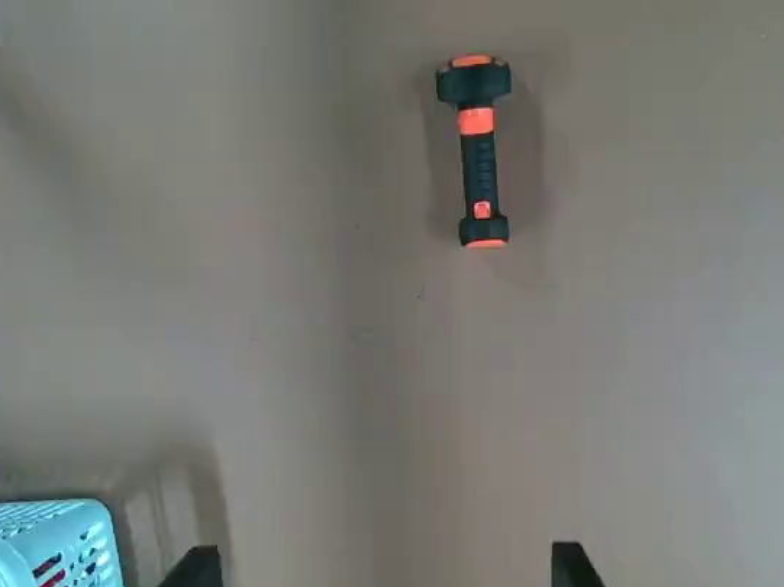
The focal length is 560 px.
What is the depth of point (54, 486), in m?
0.701
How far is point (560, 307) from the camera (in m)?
0.595
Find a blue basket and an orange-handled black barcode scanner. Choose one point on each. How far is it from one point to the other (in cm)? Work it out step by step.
Blue basket: at (38, 564), depth ≈ 56.9 cm
Orange-handled black barcode scanner: at (473, 80), depth ≈ 48.5 cm
Difference in the image plane ≈ 63.0 cm
Depth difference = 56.9 − 48.5 = 8.4 cm
Distance = √(difference in the image plane² + depth difference²) = √(63.0² + 8.4²) = 63.6 cm
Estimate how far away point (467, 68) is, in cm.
48.7
